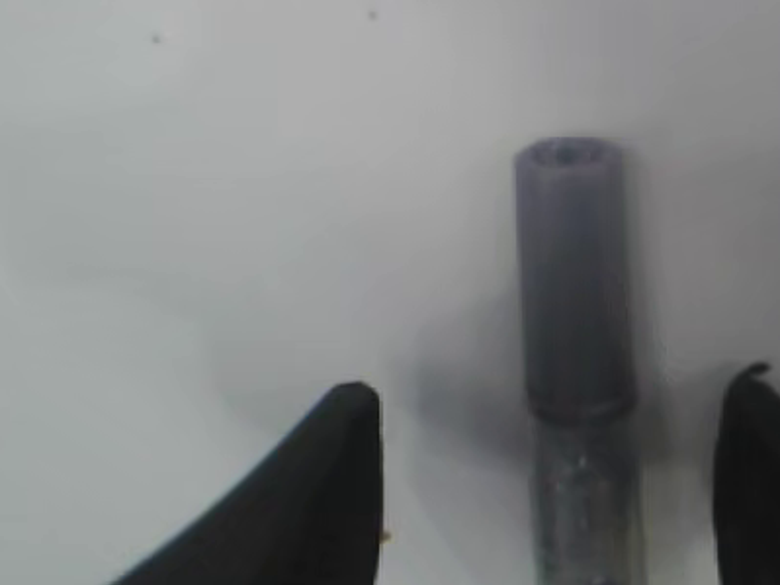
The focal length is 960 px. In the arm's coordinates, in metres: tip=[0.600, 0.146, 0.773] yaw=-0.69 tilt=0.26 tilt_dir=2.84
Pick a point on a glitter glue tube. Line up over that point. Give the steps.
Glitter glue tube: pixel (577, 409)
Going straight down, the gripper lands at: (546, 452)
Gap right in the picture ≈ 0.005 m
Gap up in the picture ≈ 0.010 m
Picture right, in the arm's axes = (cos(yaw), sin(yaw)) = (cos(-0.69), sin(-0.69)) = (0.771, -0.637)
Picture up, in the arm's axes = (-sin(yaw), cos(yaw)) = (0.637, 0.771)
Move = gap right × picture right + gap up × picture up = 0.005 × (0.771, -0.637) + 0.010 × (0.637, 0.771) = (0.010, 0.005) m
New position = tip + move = (0.600, 0.146) + (0.010, 0.005) = (0.610, 0.151) m
Length of the move = √(0.010² + 0.005²) = 0.011 m
Lined up to begin with (within 0.02 m)? 0.011 < 0.02, so yes
